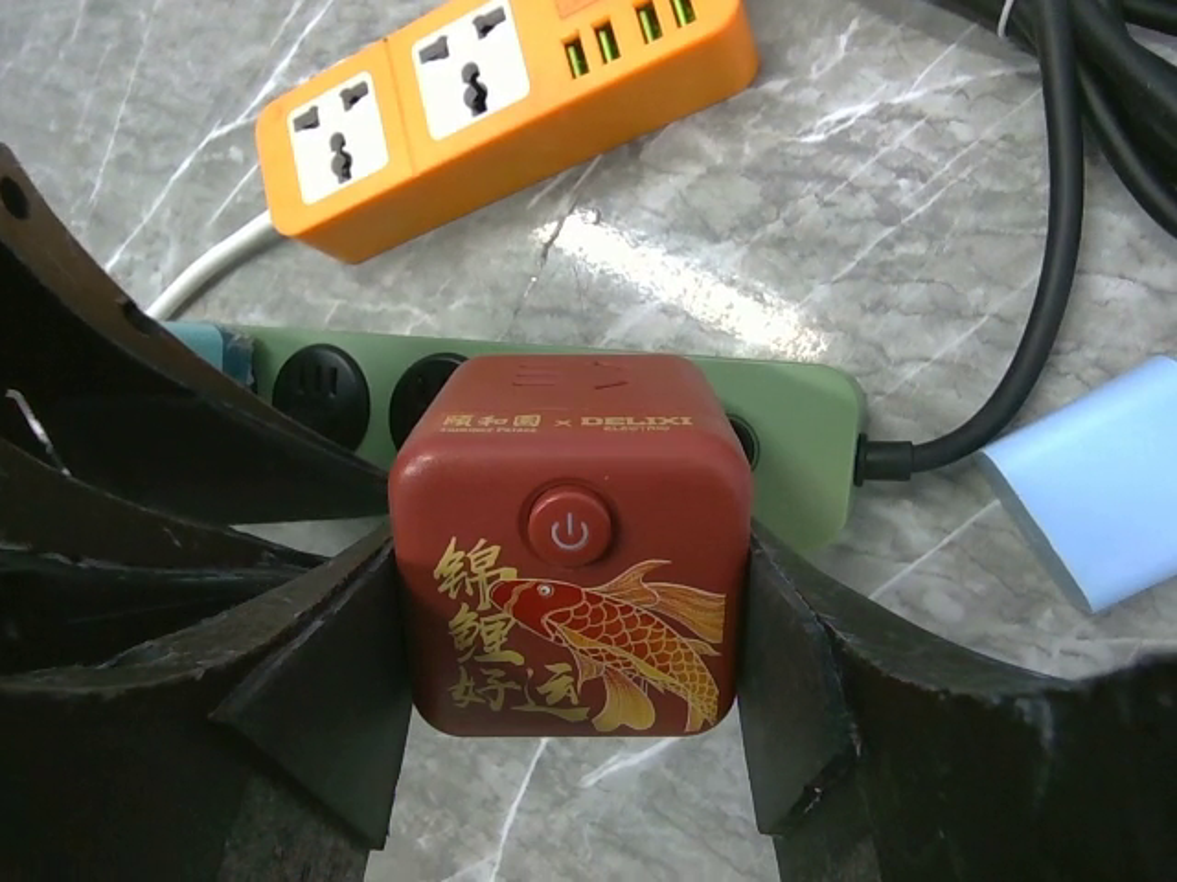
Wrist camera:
Q1. Give me the width of the red cube adapter, please. [mm] Reply in plain English.
A1. The red cube adapter is roughly 55 mm across.

Q2. Camera-wise, the red cube adapter or the green power strip seen at (797, 425), which is closer? Reply in plain English.
A2. Of the red cube adapter and the green power strip seen at (797, 425), the one in front from the camera's view is the red cube adapter.

Q3. Give me the range from the camera to the orange power strip seen at (497, 101). [mm] Reply in plain English.
A3. The picture puts the orange power strip seen at (497, 101) at a depth of 211 mm.

